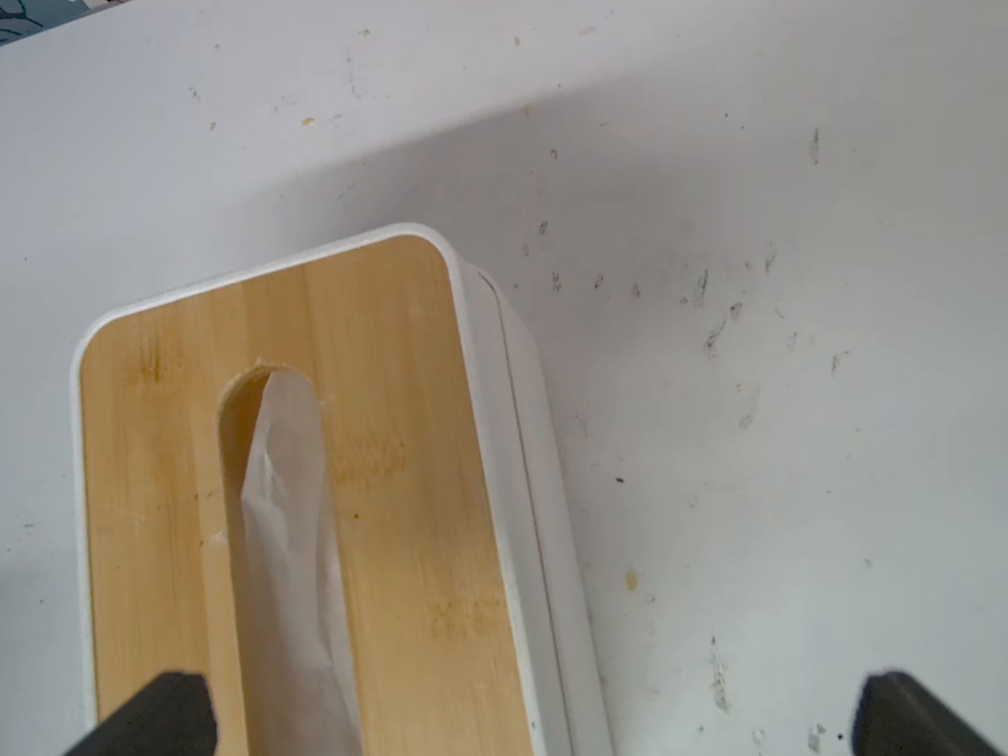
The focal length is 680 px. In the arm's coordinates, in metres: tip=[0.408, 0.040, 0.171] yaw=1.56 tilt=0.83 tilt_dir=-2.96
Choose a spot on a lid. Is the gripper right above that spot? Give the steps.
Lid: at (423, 517)
Going straight down, the gripper lands at: (619, 632)
Gap right in the picture ≈ -0.040 m
Gap up in the picture ≈ 0.030 m
Picture right, in the arm's axes = (cos(yaw), sin(yaw)) = (cos(1.56), sin(1.56)) = (0.011, 1.000)
Picture up, in the arm's axes = (-sin(yaw), cos(yaw)) = (-1.000, 0.011)
Move = gap right * picture right + gap up * picture up = -0.040 * (0.011, 1.000) + 0.030 * (-1.000, 0.011) = (-0.030, -0.040) m
Goal = tip + move = (0.408, 0.040) + (-0.030, -0.040) = (0.378, 0.000) m
Length of the move = sqrt((-0.030)^2 + (-0.040)^2) = 0.050 m
Lined up (within 0.02 m)? 0.050 >= 0.02, so no
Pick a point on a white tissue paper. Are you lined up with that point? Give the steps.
White tissue paper: at (293, 579)
Going straight down, the gripper lands at: (619, 632)
Gap right in the picture ≈ -0.079 m
Gap up in the picture ≈ 0.016 m
Picture right, in the arm's axes = (cos(yaw), sin(yaw)) = (cos(1.56), sin(1.56)) = (0.011, 1.000)
Picture up, in the arm's axes = (-sin(yaw), cos(yaw)) = (-1.000, 0.011)
Move = gap right * picture right + gap up * picture up = -0.079 * (0.011, 1.000) + 0.016 * (-1.000, 0.011) = (-0.017, -0.079) m
Goal = tip + move = (0.408, 0.040) + (-0.017, -0.079) = (0.391, -0.039) m
Length of the move = sqrt((-0.017)^2 + (-0.079)^2) = 0.081 m
Lined up (within 0.02 m)? 0.081 >= 0.02, so no
